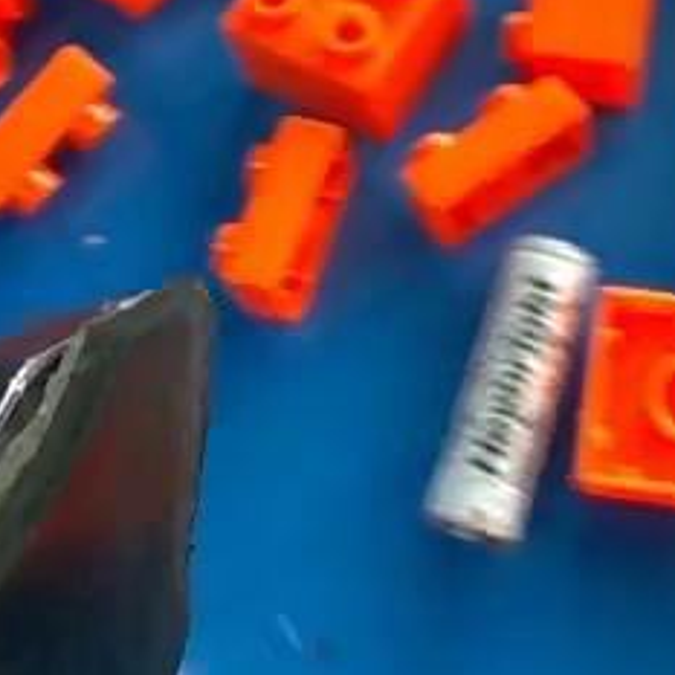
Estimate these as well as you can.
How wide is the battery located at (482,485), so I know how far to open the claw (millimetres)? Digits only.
13
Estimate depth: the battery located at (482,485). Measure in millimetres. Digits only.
158
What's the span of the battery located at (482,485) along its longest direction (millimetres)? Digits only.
45
